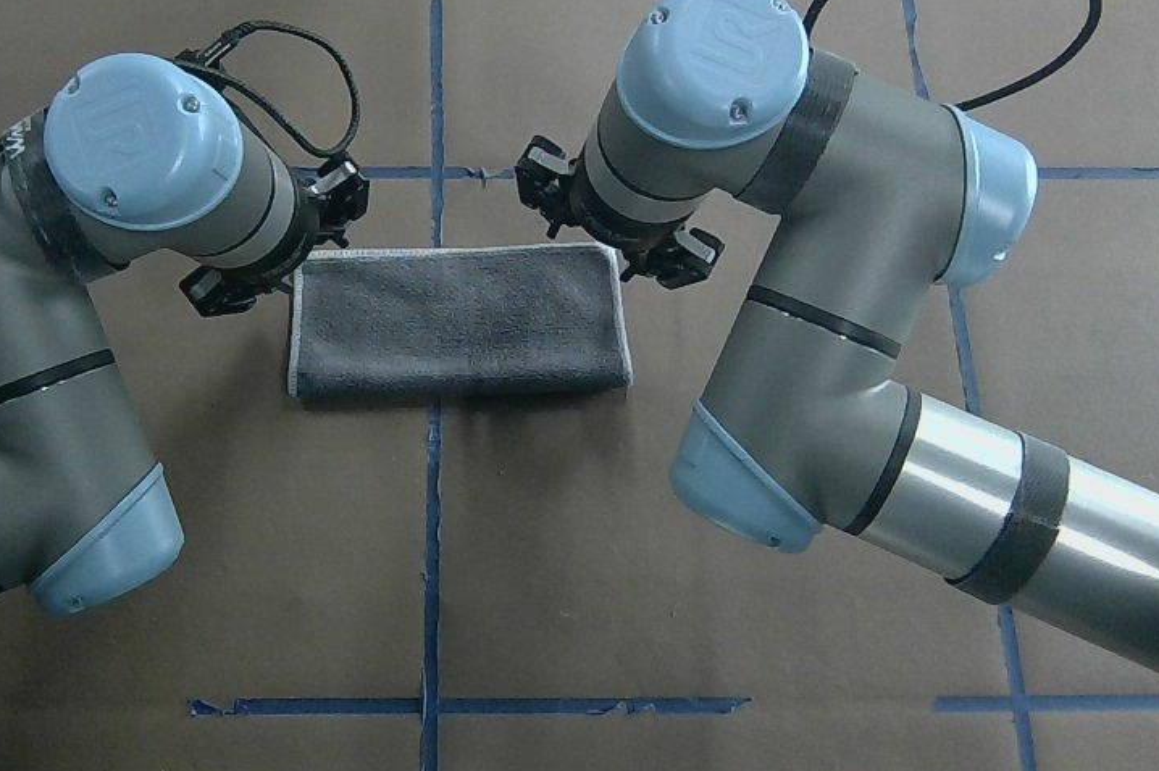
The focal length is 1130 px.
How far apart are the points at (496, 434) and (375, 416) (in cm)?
9.0
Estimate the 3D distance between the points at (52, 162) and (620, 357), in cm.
45.8
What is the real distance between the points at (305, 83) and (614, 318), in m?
0.319
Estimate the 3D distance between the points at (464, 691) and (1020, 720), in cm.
37.5
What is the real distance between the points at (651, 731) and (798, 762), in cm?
9.8
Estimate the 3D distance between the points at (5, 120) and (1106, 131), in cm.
88.8
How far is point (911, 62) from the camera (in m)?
0.938
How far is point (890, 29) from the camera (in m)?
0.945
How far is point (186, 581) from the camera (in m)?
0.786
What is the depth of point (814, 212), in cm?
52.0
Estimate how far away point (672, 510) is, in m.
0.803
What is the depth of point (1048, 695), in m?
0.763
